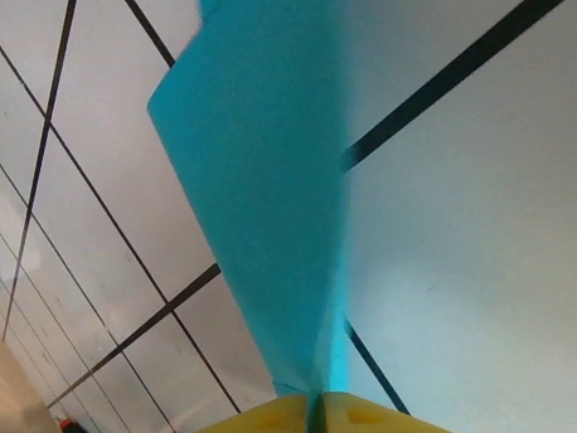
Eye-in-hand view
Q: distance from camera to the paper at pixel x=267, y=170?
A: about 135 mm
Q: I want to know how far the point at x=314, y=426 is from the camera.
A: about 85 mm
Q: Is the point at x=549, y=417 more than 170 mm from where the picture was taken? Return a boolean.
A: false
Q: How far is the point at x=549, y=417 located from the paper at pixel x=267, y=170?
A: about 89 mm
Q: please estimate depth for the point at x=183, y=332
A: about 222 mm
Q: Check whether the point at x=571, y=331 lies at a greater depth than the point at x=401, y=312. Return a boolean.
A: false
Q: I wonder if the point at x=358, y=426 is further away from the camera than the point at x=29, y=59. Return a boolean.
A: false
